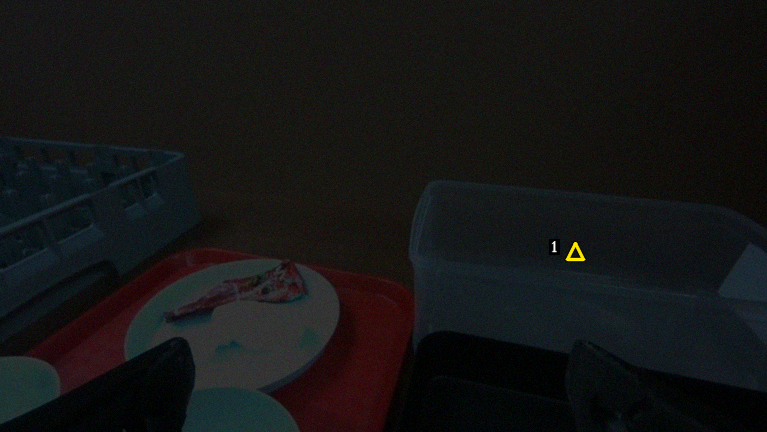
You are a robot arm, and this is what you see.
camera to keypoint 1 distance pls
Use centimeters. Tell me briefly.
45.0 cm, roughly.
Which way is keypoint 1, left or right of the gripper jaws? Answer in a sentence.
For keypoint 1, it's right.
